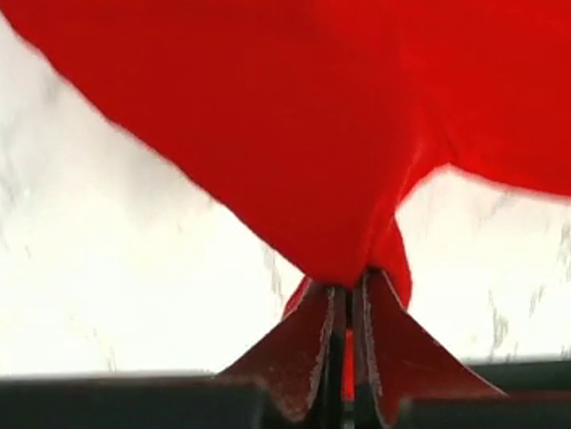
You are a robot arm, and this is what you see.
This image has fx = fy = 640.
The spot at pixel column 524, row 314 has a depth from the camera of 424 millimetres.
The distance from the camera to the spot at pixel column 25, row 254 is 317 millimetres.
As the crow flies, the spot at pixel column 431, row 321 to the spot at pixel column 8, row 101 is 268 millimetres.
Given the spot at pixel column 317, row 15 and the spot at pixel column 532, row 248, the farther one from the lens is the spot at pixel column 532, row 248.
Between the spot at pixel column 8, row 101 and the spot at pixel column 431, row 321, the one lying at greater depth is the spot at pixel column 431, row 321.
